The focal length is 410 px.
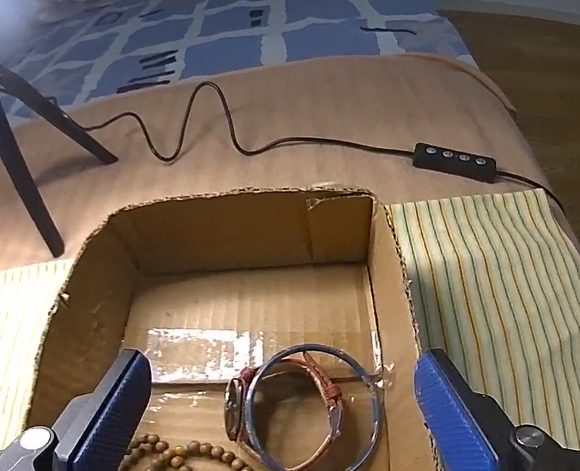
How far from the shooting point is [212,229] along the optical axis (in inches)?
9.32

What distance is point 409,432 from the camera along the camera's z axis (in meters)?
0.15

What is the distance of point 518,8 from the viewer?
1.27 metres

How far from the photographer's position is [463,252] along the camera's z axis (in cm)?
24.9

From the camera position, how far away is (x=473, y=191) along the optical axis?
29.2 cm

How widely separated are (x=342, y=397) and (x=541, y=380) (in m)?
0.11

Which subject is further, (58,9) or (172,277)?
(58,9)

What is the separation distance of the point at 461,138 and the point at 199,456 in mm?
317

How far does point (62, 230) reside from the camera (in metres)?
0.33

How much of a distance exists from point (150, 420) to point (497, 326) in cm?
20.5

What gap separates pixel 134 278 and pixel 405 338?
0.578ft

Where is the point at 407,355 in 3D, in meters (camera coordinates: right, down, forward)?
(0.050, 0.051, 0.164)

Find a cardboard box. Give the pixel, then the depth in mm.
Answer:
(78, 308), 203 mm

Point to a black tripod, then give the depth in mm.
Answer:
(12,155), 271 mm

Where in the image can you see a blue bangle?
(311, 414)

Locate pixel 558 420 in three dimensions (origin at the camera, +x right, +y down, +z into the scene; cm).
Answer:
(14.9, 10.1, 17.4)

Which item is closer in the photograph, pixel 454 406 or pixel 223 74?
pixel 454 406

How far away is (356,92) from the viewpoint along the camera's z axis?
0.39m

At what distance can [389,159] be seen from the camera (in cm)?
32.5

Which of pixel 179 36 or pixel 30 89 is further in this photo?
pixel 179 36
